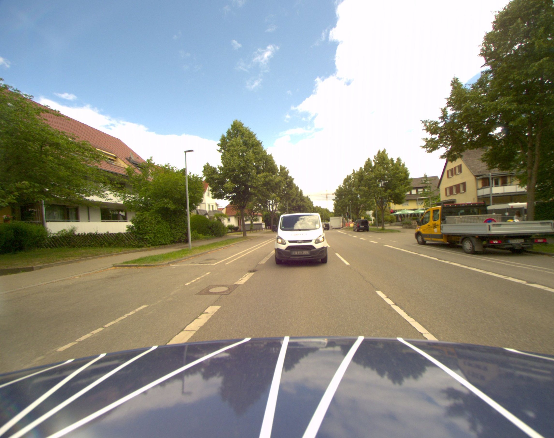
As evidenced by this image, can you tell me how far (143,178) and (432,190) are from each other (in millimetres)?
54452

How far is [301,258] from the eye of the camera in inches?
321

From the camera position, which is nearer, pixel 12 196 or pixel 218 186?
pixel 12 196

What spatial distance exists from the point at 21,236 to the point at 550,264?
2402cm

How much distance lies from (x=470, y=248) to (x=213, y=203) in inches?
1750

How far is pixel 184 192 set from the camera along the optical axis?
15.7 metres

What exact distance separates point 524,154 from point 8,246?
31.0 m

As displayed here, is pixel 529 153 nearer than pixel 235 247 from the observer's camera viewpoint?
Yes

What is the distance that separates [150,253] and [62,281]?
6.20 m

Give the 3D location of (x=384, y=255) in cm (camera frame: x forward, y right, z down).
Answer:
(1026, 519, 176)

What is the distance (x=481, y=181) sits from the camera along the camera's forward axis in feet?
85.8

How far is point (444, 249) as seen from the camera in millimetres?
11225

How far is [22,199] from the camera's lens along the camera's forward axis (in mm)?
8260

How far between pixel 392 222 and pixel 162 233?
1696 inches

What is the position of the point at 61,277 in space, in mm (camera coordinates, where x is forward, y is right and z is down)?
(7986, -7499, 2058)

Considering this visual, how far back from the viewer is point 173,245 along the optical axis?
1676 centimetres

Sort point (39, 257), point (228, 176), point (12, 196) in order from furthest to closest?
point (228, 176), point (39, 257), point (12, 196)

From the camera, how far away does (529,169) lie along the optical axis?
9.42 m

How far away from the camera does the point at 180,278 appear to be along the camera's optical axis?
24.0 feet

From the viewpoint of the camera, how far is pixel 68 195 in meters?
8.74

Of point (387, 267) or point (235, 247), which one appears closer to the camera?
point (387, 267)

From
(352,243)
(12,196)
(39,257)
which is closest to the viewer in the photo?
(12,196)

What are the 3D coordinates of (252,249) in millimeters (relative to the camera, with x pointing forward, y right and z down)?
(14982, -1621, 2070)
